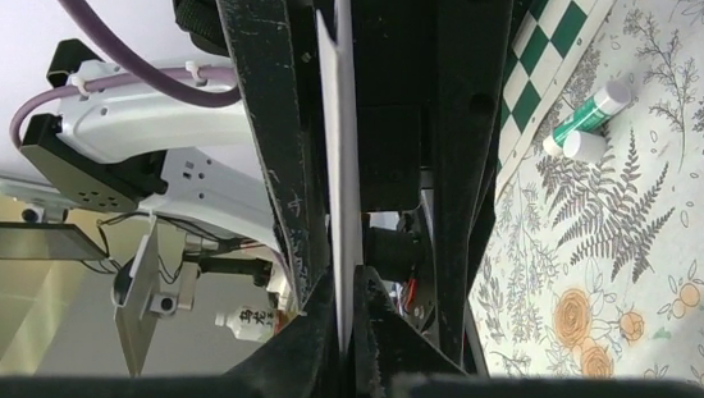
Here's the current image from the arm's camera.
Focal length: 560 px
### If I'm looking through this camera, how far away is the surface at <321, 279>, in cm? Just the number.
12.7

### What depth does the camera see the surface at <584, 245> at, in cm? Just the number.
37.3

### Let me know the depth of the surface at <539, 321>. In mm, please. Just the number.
406

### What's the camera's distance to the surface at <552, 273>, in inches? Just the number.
15.9

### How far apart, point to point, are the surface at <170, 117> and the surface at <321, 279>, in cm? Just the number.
26.8

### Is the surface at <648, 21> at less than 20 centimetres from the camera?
no

